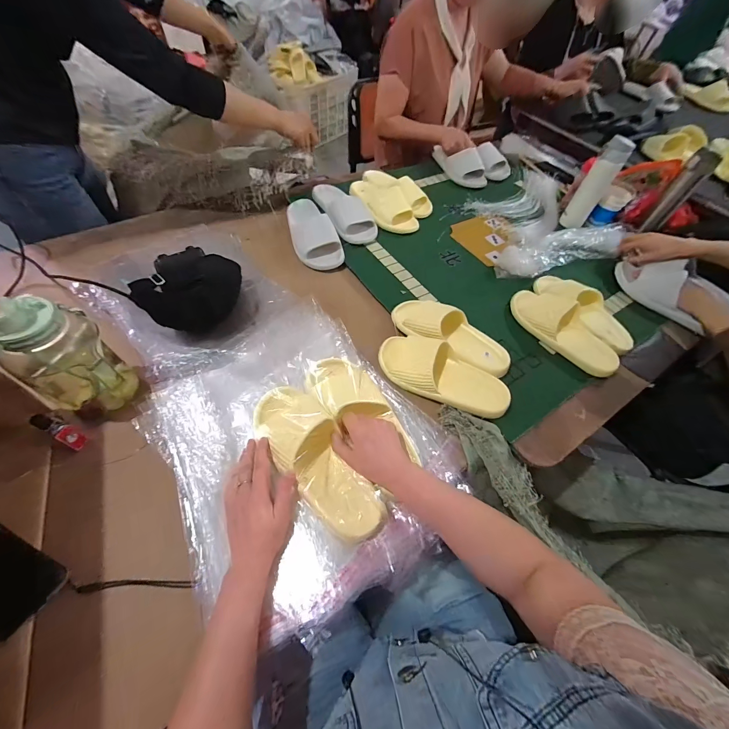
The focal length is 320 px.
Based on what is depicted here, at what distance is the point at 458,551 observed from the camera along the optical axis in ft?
1.32

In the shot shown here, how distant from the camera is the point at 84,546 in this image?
42.0cm

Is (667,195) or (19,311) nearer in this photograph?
(19,311)

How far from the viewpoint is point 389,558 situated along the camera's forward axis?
43.0 cm

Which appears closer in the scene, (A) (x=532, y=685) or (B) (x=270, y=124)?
(A) (x=532, y=685)

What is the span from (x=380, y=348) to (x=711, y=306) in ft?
2.55

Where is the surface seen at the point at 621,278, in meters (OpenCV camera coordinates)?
(0.660, -0.220, 0.813)

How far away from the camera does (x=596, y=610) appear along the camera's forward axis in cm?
29.3

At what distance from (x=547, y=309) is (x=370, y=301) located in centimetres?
38.6

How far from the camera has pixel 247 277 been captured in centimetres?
70.5

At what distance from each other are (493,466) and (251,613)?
405 millimetres

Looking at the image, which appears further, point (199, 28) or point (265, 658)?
point (199, 28)

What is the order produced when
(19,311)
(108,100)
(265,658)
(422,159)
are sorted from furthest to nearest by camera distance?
(108,100)
(422,159)
(265,658)
(19,311)

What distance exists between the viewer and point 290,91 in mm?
2095

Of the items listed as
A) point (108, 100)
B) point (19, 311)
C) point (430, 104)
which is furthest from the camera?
point (108, 100)

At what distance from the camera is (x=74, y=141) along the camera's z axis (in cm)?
74.2

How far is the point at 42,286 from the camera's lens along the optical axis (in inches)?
26.52

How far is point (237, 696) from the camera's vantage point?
13.02 inches

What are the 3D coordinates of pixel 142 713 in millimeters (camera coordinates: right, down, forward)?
(-260, 409, 371)

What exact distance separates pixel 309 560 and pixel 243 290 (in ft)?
1.78

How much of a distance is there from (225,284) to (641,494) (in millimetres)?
1019

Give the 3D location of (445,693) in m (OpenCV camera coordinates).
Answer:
(0.064, 0.261, 0.252)

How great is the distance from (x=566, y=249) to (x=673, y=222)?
0.41 meters
